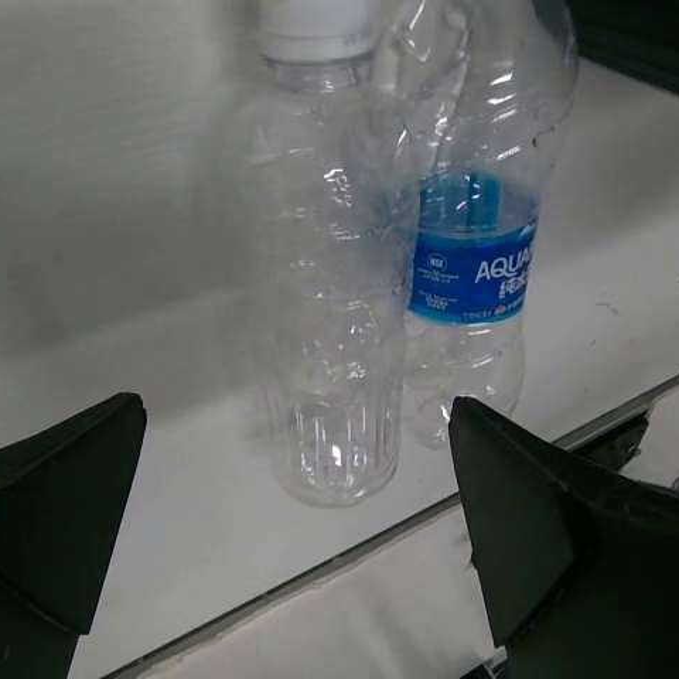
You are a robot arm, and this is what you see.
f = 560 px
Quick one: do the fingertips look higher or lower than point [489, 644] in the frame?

Higher.

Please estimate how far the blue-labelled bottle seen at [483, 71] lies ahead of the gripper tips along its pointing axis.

~122 mm.

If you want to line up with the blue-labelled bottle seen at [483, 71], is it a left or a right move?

Right.

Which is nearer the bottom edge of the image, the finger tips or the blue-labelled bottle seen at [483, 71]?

The finger tips.

